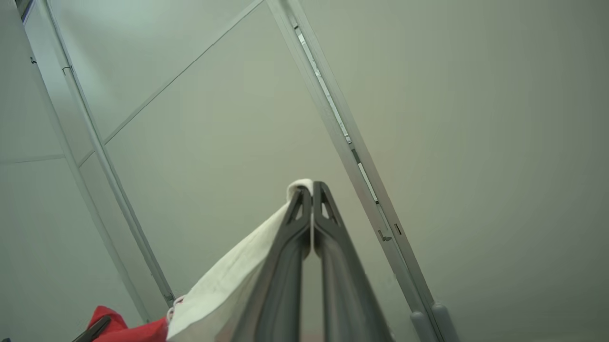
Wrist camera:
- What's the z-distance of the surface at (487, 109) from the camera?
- 41 centimeters
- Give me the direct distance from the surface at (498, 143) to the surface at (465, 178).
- 8 centimeters
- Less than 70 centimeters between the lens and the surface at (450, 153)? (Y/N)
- Y
